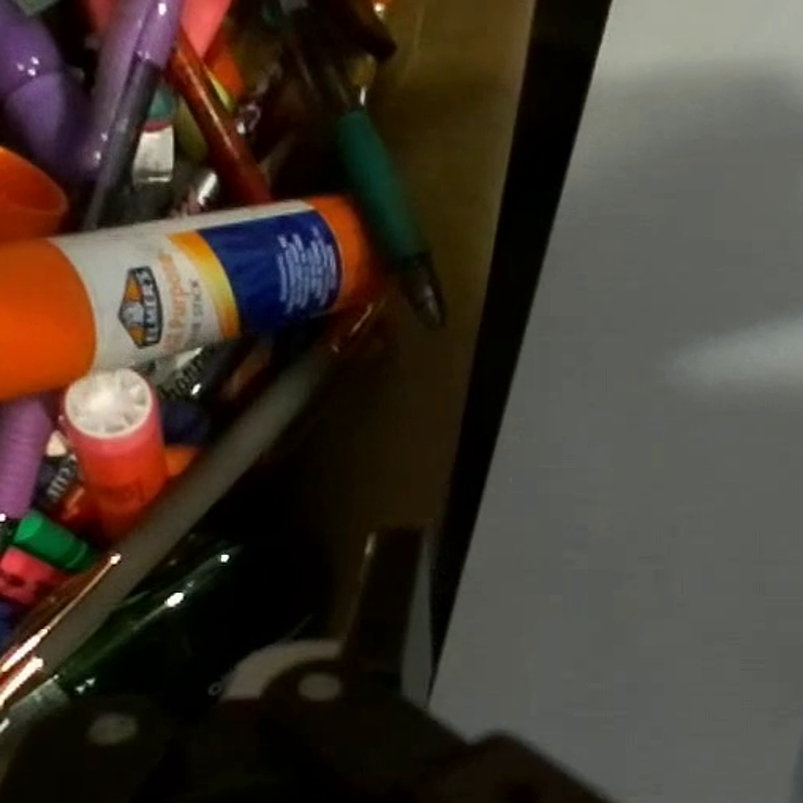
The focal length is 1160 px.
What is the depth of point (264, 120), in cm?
28.0
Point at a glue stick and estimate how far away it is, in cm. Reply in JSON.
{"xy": [30, 313], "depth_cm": 20.3}
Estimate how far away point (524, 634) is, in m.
0.22
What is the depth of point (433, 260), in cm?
27.0
